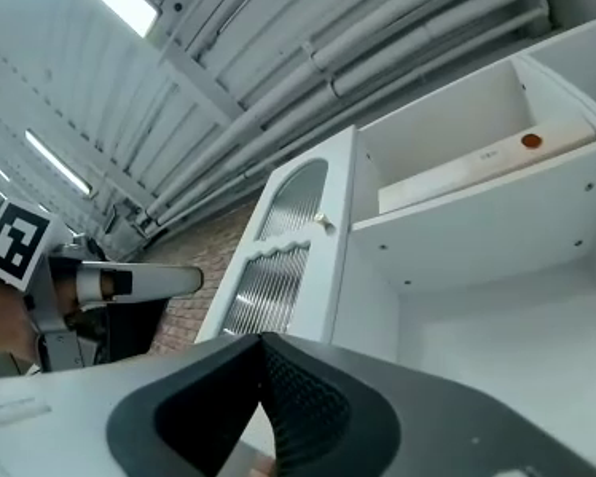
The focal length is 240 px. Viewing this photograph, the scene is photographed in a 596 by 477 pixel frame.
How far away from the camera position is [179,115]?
172.6 centimetres

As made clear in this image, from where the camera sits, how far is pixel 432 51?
32.23 inches

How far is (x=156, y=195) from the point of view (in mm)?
2723

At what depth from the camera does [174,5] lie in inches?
39.48

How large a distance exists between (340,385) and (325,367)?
1.1 cm

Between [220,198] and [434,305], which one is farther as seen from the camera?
[220,198]

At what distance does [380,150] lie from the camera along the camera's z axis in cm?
59.1

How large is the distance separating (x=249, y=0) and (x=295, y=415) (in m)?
1.724

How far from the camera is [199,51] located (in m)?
1.279

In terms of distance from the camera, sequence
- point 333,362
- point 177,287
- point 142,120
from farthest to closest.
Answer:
point 142,120, point 177,287, point 333,362

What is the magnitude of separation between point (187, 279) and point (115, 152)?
9.968 ft

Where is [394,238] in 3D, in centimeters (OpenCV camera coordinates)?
(15.2, 0.1, 37.4)

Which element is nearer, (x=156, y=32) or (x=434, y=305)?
(x=434, y=305)

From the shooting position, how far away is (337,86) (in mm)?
1009

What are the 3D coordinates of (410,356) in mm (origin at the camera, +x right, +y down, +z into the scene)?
(215, 223, 424)

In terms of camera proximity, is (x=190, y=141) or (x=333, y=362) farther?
(x=190, y=141)

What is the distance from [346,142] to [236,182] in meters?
1.279

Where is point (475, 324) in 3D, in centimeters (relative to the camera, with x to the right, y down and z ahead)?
(31.9, 15.5, 38.0)

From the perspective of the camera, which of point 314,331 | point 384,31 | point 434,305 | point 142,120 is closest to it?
point 314,331

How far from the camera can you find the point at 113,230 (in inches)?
124.53

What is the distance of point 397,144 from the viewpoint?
565 millimetres

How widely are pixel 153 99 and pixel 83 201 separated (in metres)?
3.058

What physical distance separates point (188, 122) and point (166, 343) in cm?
170.8
